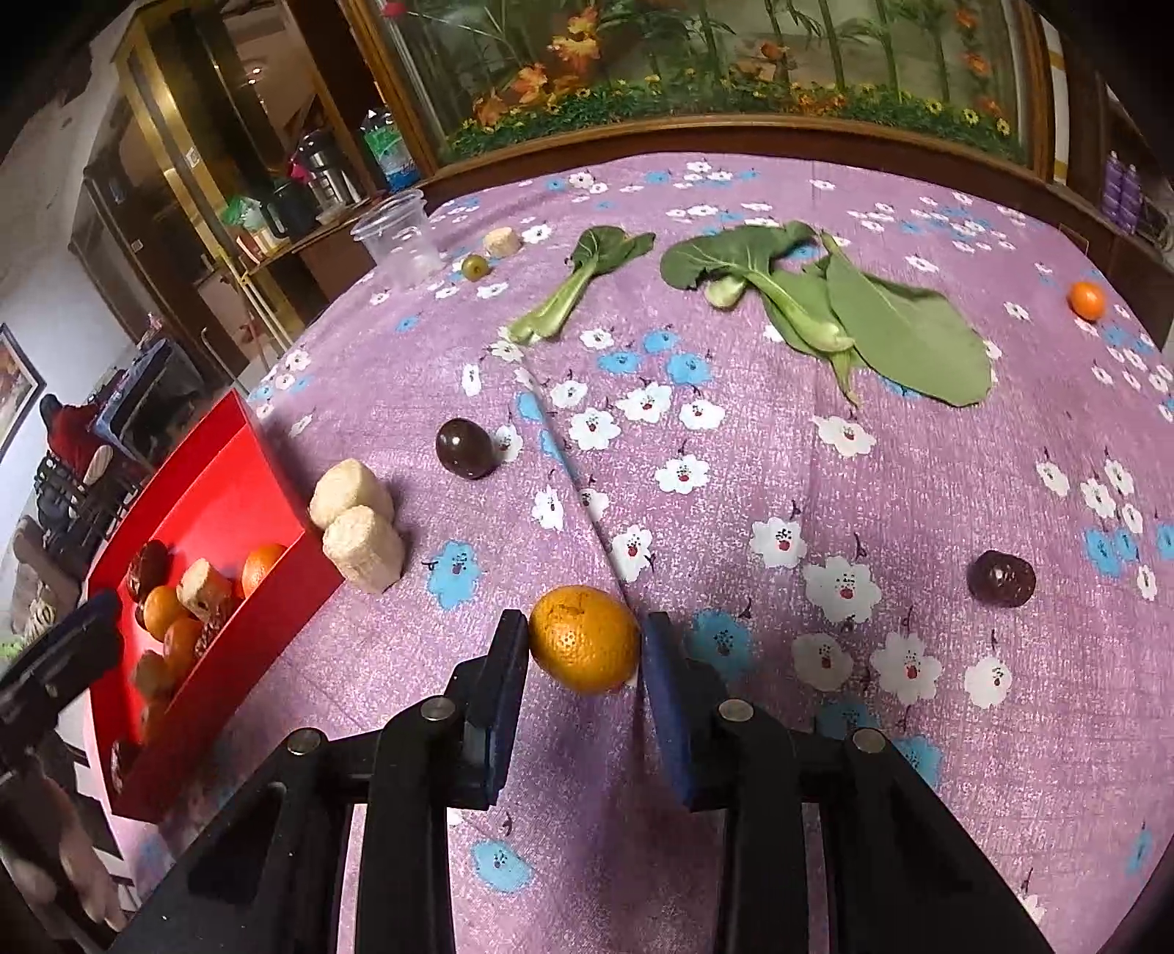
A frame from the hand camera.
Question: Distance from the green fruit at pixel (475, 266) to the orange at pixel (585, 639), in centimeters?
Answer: 32.2

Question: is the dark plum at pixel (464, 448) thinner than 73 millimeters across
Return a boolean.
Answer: true

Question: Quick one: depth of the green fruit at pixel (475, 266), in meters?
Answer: 0.323

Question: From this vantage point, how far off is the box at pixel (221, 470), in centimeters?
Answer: 27.3

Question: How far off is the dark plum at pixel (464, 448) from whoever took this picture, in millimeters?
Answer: 188

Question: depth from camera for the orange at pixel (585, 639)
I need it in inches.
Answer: 4.5

